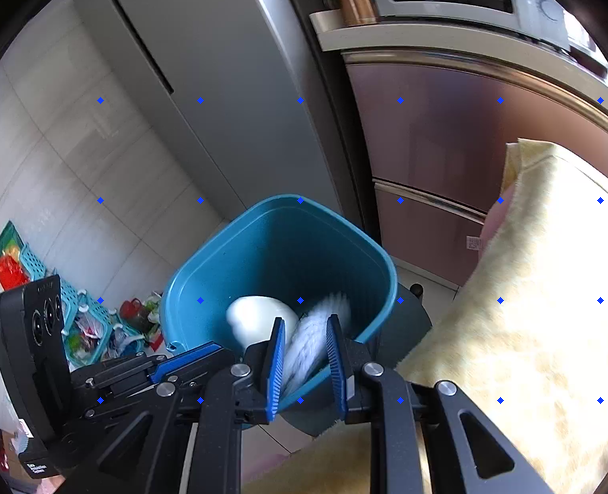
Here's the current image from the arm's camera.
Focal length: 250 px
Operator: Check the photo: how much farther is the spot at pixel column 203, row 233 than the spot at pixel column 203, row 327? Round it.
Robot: 111 cm
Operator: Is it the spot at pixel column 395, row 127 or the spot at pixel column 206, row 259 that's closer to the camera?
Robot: the spot at pixel column 206, row 259
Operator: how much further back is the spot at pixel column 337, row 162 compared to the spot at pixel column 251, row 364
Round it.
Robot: 44 cm
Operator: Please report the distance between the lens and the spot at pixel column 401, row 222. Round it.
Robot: 63 cm
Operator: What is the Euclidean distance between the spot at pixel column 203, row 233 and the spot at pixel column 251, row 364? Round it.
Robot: 141 cm
